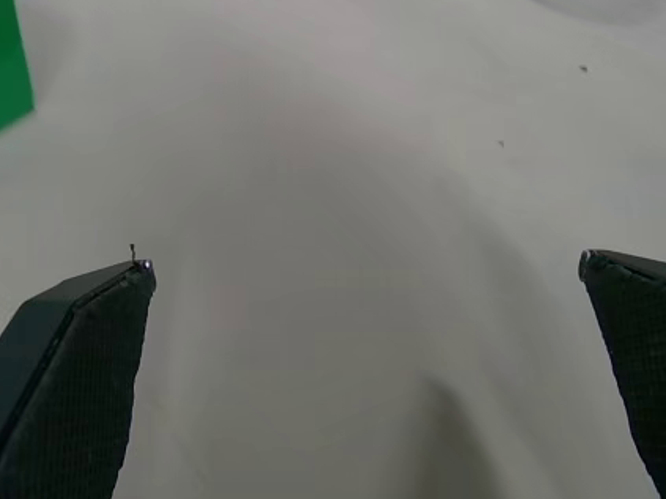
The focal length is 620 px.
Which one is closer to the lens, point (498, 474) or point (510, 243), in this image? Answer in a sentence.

When point (498, 474) and point (510, 243) are compared by distance to the camera, the closer is point (498, 474).

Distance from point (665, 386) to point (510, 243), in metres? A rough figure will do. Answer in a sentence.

The direct distance between point (510, 243) and point (665, 386) works out to 0.08 m.

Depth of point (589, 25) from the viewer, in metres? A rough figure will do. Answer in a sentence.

Looking through the camera, point (589, 25) is about 0.25 m away.

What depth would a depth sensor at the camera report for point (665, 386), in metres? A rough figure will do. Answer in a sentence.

The camera sees point (665, 386) at a depth of 0.08 m.

